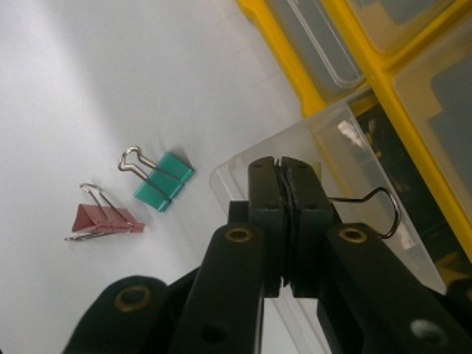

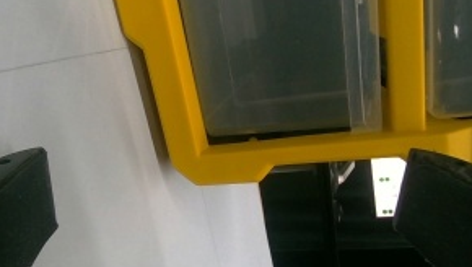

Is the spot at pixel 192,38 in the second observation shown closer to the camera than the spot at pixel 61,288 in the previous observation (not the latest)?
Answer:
yes
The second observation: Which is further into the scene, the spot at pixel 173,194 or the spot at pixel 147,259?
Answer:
spot at pixel 173,194
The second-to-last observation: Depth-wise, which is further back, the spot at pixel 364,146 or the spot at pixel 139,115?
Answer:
spot at pixel 139,115
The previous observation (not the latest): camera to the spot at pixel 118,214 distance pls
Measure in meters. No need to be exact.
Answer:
0.24
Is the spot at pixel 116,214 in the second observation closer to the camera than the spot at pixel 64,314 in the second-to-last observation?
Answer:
yes
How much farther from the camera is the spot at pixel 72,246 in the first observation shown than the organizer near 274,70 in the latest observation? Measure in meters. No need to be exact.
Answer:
0.10
